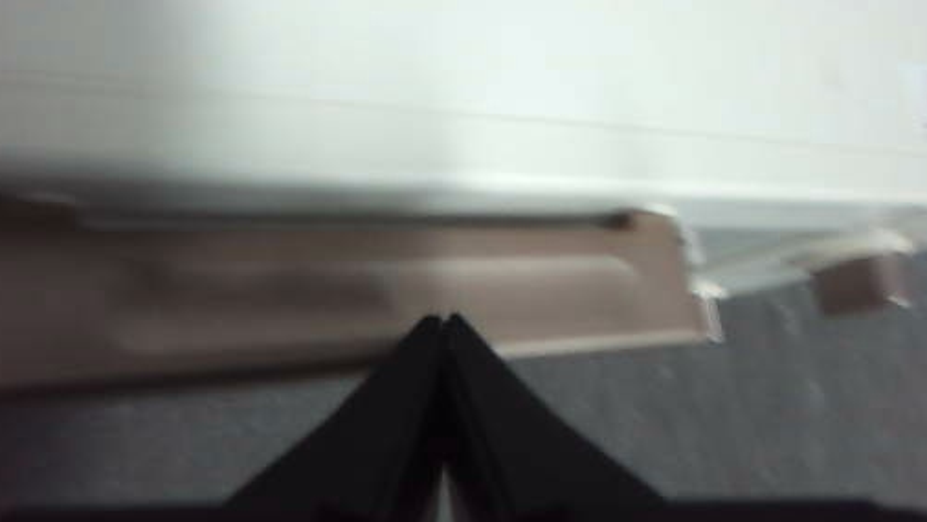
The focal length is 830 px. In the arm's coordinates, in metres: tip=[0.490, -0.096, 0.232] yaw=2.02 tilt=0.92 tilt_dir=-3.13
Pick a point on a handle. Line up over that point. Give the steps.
Handle: pixel (320, 307)
Going straight down, the gripper lands at: (148, 494)
Error right in the picture: about -0.015 m (measured parallel to the ground, though from here the point appears right of the landing spot)
Error up in the picture: about 0.013 m
Picture right, in the arm's axes = (cos(yaw), sin(yaw)) = (cos(2.02), sin(2.02)) = (-0.434, 0.901)
Picture up, in the arm's axes = (-sin(yaw), cos(yaw)) = (-0.901, -0.434)
Move = error right * picture right + error up * picture up = -0.015 * (-0.434, 0.901) + 0.013 * (-0.901, -0.434) = (-0.005, -0.019) m
Target = tip + move = (0.490, -0.096) + (-0.005, -0.019) = (0.485, -0.115) m
Length of the move = sqrt((-0.005)^2 + (-0.019)^2) = 0.01965 m
Lined up before the move (within 0.02 m)? 0.01965 < 0.02, so yes
